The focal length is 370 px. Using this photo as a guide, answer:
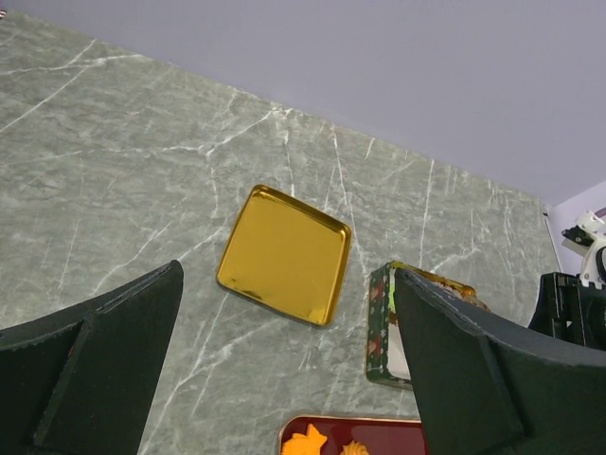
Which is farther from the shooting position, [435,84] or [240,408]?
[435,84]

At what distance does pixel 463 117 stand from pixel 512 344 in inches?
28.26

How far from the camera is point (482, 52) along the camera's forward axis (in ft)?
1.889

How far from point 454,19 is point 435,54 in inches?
2.40

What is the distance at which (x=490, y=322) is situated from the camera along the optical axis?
8.9 cm

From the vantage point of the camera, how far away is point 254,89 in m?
0.659

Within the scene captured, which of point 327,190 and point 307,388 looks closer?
point 307,388

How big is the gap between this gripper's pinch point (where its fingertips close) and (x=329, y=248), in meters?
0.437

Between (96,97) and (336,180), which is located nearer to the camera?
(96,97)

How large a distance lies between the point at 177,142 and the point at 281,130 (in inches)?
7.25

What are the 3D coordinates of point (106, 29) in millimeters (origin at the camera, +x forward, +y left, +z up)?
(568, 303, 310)

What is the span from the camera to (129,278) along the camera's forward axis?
45.0cm

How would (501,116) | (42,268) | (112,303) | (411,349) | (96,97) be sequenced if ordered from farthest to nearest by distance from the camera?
(501,116)
(96,97)
(42,268)
(411,349)
(112,303)

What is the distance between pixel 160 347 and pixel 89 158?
1.495ft

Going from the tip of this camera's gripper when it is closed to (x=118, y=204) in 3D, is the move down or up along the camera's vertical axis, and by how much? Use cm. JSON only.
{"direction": "up", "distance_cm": 5.1}

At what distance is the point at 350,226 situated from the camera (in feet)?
2.043

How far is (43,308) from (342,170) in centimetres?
48.6

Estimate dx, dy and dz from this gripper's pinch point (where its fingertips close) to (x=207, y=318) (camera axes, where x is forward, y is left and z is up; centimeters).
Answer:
(31.7, 11.2, -9.4)

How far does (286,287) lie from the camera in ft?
1.727

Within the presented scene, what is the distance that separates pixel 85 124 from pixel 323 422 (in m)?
0.510

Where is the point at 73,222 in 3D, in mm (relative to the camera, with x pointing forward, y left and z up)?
(451, 280, 9)

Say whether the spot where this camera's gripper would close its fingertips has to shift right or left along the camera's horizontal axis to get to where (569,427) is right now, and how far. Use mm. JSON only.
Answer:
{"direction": "right", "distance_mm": 47}

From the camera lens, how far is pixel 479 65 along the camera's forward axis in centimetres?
59.8

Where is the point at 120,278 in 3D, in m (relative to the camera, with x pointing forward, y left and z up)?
(0.446, 0.219, -0.058)

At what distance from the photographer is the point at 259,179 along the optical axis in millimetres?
589

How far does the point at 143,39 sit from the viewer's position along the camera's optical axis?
1.905 feet

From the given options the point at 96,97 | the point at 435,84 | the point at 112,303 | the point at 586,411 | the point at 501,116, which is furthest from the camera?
the point at 501,116
